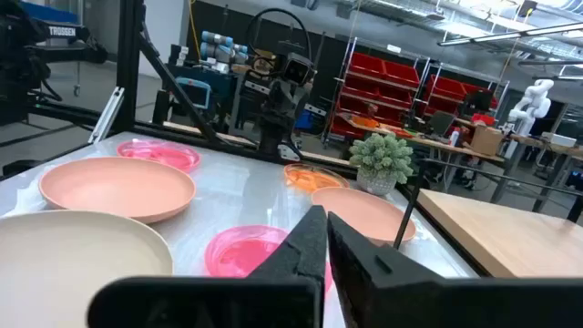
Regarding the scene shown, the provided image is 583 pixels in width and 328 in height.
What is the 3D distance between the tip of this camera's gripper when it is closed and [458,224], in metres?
0.199

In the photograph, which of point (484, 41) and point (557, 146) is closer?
point (557, 146)

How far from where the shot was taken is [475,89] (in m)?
4.014

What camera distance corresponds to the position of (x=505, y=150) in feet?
9.656

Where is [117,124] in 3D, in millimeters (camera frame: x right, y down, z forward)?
(-407, -94, 680)

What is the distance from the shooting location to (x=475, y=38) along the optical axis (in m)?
3.972

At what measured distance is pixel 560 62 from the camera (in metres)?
3.934

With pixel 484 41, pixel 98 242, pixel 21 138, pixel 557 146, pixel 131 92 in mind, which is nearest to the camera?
pixel 98 242

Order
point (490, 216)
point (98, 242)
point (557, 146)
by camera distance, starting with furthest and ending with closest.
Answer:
1. point (557, 146)
2. point (98, 242)
3. point (490, 216)

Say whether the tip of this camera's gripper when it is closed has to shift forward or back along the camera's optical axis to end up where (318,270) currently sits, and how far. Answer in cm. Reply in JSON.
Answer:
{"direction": "back", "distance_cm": 4.6}

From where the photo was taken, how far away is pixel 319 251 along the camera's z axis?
71mm

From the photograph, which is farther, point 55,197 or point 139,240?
point 55,197

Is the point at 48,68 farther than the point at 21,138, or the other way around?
the point at 21,138

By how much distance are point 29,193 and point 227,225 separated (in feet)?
0.859

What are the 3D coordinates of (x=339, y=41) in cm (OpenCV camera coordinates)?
(61.8, -166.8, 399.8)

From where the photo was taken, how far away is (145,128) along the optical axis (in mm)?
727

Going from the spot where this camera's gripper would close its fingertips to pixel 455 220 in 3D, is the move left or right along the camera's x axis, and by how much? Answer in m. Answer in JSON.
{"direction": "right", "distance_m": 0.133}

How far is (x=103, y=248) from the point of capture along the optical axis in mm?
324

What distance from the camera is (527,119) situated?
9.010 feet

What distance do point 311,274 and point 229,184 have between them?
52.5cm

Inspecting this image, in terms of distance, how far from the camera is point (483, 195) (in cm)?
357.7

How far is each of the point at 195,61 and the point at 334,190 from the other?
2.214m

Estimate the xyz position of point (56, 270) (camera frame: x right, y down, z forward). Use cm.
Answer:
(-23.1, 10.3, 28.7)

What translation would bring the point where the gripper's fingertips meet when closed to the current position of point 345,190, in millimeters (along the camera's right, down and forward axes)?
(99, 36, 518)

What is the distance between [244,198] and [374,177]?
310mm

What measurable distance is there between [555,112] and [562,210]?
1296mm

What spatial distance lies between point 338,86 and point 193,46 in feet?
6.449
